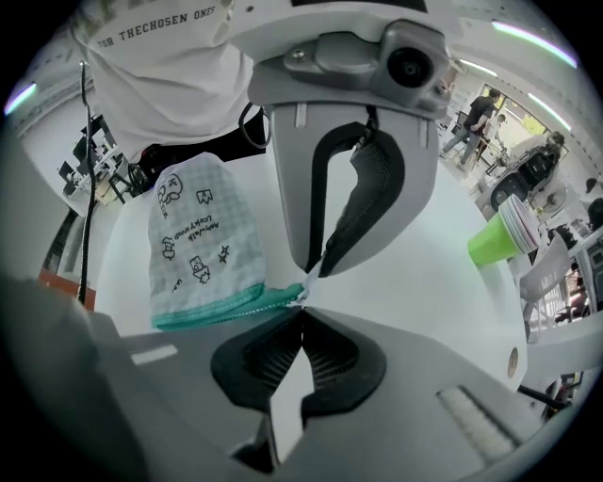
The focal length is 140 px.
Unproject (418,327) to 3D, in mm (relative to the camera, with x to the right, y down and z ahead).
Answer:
(112, 90, 103)

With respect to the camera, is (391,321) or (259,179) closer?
(391,321)

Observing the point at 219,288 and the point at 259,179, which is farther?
the point at 259,179

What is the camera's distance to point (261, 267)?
0.397 feet

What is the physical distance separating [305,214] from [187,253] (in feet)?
0.404

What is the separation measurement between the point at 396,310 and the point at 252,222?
0.551ft

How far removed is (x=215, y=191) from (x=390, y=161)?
0.528ft

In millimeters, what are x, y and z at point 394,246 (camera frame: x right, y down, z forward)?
(100, 11, 144)

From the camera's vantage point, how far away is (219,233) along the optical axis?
12.6 cm

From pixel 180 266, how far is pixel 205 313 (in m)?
0.057

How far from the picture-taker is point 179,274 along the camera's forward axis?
114 millimetres

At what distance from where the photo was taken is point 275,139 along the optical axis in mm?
76

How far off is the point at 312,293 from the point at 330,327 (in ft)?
0.222

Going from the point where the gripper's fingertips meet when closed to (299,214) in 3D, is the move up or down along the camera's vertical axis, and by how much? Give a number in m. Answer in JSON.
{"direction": "up", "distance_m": 0.068}

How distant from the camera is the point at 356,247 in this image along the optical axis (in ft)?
0.308

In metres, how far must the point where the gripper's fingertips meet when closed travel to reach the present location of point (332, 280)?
0.041

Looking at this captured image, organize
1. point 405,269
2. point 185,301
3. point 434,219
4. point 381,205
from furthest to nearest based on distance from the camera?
point 434,219, point 405,269, point 185,301, point 381,205

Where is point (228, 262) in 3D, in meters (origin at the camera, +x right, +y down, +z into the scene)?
(-0.069, 0.024, 0.119)

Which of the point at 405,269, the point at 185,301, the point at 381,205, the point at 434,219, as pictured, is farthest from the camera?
the point at 434,219

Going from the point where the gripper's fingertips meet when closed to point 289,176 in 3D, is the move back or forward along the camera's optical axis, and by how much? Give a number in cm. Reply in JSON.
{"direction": "back", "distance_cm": 2.3}

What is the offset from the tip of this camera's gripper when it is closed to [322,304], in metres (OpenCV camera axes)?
(0.023, 0.008, 0.012)

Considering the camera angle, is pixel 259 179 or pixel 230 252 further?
pixel 259 179

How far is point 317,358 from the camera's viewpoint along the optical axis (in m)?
0.063

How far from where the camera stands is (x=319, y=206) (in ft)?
0.296

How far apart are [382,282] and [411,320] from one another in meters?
0.049

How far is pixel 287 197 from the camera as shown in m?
0.090

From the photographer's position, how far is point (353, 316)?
0.360 feet
